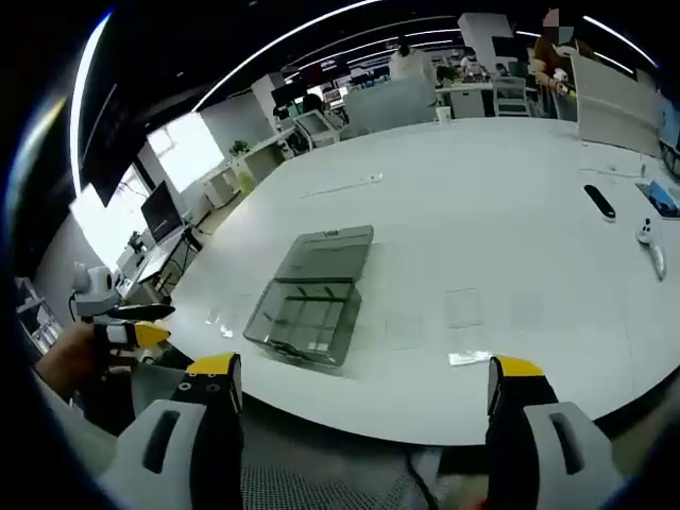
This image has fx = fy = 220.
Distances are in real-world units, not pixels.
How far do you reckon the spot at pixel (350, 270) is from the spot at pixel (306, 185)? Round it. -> 0.55 metres.
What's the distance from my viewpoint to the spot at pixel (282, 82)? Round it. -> 4.04 metres.
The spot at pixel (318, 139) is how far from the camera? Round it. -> 2.30 metres.
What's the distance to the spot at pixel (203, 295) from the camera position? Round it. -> 0.51 metres.
